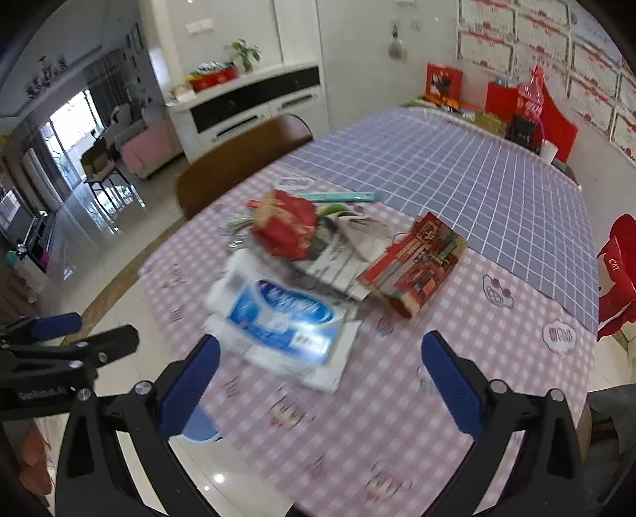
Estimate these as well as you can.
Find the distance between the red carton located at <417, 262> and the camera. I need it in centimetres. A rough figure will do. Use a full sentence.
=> The camera sees the red carton located at <417, 262> at a depth of 33 centimetres.
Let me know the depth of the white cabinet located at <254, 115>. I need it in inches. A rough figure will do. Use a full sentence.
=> From the lens, the white cabinet located at <254, 115> is about 43 inches away.
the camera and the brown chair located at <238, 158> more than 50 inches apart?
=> No
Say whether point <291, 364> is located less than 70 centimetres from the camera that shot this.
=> Yes
